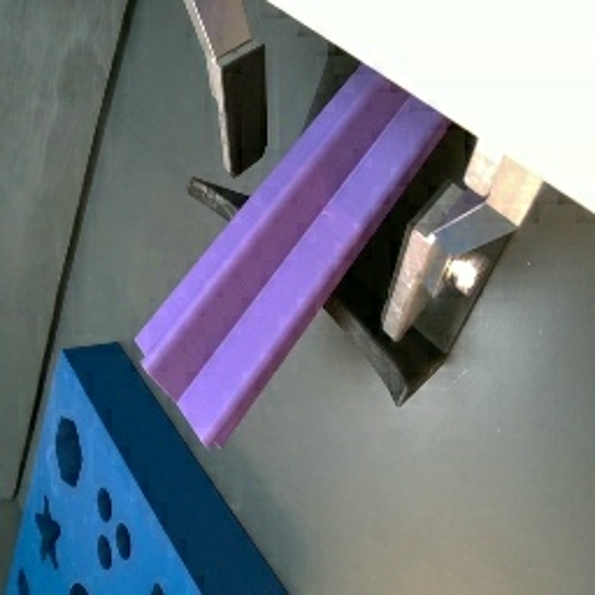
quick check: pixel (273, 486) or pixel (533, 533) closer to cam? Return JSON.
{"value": "pixel (533, 533)"}
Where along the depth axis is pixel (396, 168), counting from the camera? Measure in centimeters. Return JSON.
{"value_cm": 14.2}
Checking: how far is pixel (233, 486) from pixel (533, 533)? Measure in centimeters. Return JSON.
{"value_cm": 18.0}
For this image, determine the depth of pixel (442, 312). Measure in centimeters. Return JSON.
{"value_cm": 17.5}
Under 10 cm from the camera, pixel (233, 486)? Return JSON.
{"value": false}
